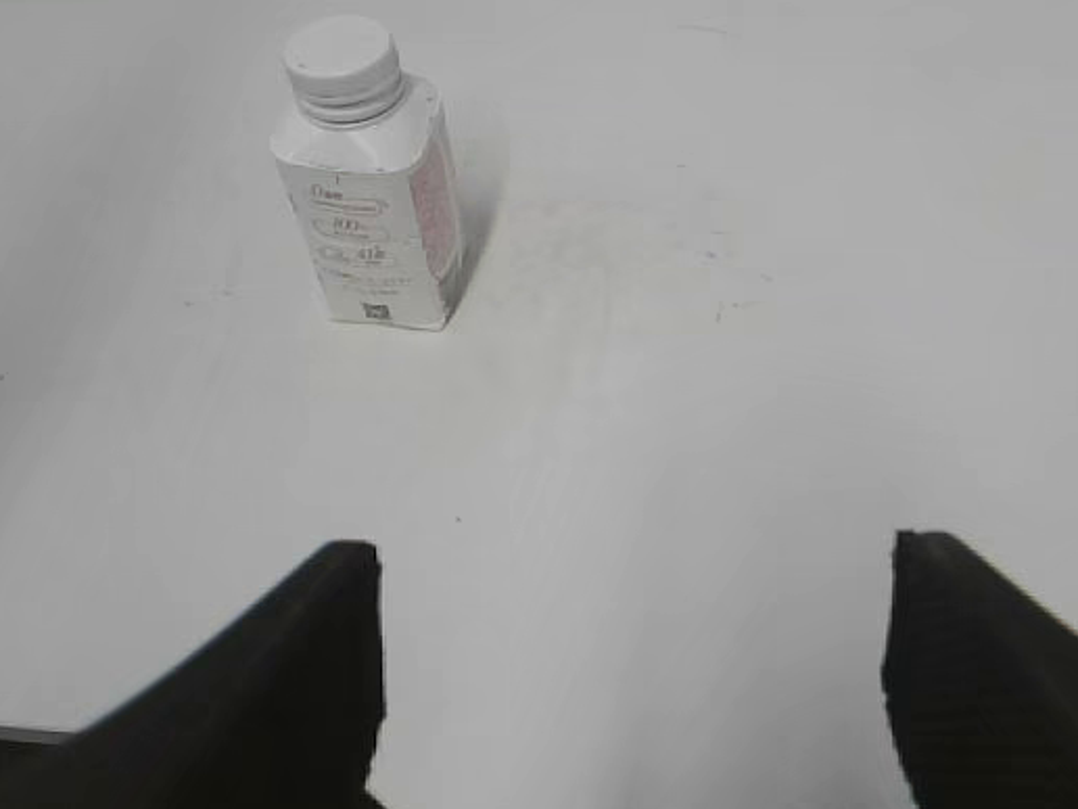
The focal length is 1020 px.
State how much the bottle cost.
Can't tell its price from the photo.
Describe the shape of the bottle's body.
It is a boxy, roughly rectangular block with rounded edges.
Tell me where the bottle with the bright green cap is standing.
The bottle's cap is white, not green; it's on the white surface.
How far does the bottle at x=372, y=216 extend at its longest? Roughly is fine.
about 13 cm
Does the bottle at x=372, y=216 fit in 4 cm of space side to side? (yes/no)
no
